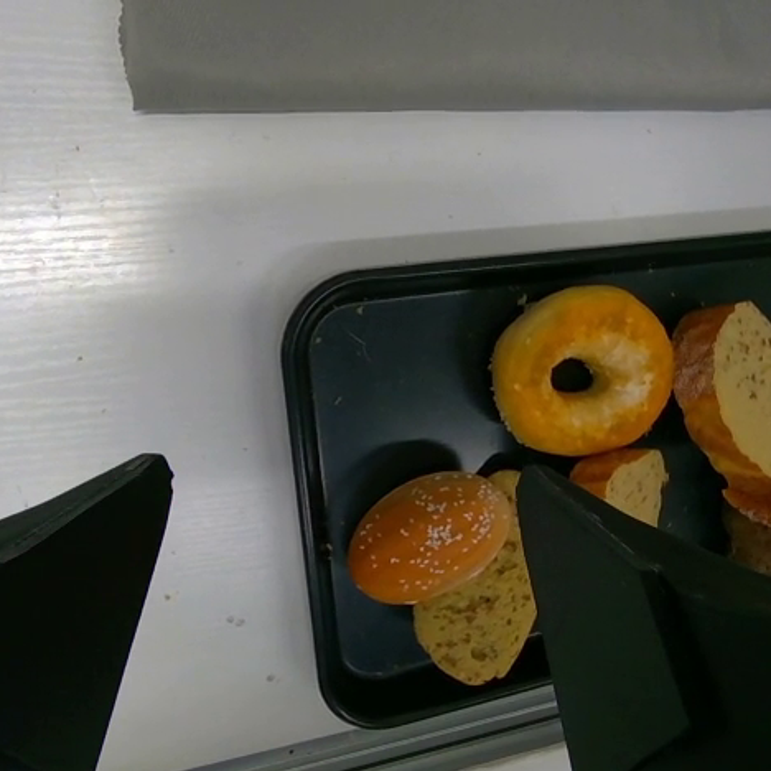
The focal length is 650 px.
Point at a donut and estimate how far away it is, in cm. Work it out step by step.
Position in the image: (602, 328)
Opposite edges: (493, 388), (672, 352)
Size in the image = √((672 - 493)² + (388 - 352)²) = 183 px
Actual size ≈ 9.2 cm
Distance = focal length × actual size / size in the image = 650 × 9.2 / 183 = 32.7 cm
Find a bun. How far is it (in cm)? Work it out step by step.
Position in the image: (437, 531)
Opposite edges: (352, 574), (505, 498)
Size in the image = √((505 - 352)² + (574 - 498)²) = 171 px
Actual size ≈ 8.2 cm
Distance = focal length × actual size / size in the image = 650 × 8.2 / 171 = 31.2 cm
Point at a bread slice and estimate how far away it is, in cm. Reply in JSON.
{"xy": [758, 415], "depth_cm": 32.4}
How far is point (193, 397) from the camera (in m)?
0.298
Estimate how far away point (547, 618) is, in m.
0.126
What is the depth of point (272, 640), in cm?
33.9
